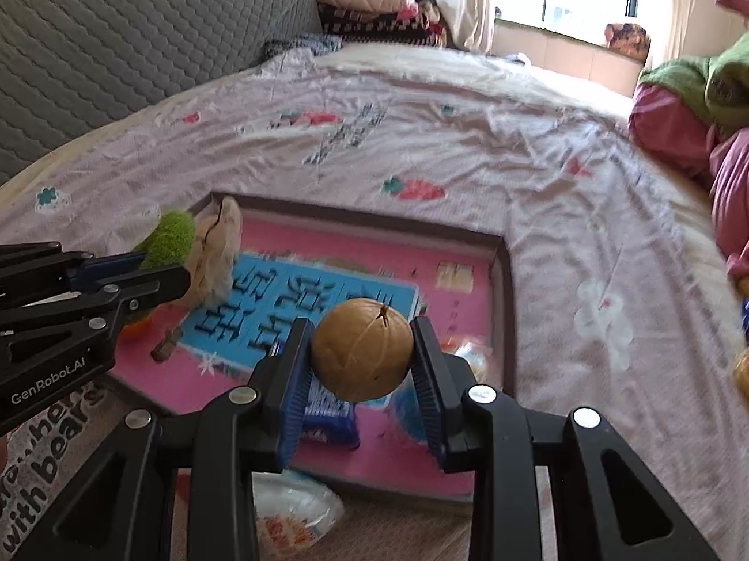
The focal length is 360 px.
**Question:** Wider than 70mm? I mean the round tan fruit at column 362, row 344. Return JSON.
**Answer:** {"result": false}

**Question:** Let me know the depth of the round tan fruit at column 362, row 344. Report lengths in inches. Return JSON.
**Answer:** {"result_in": 3.9}

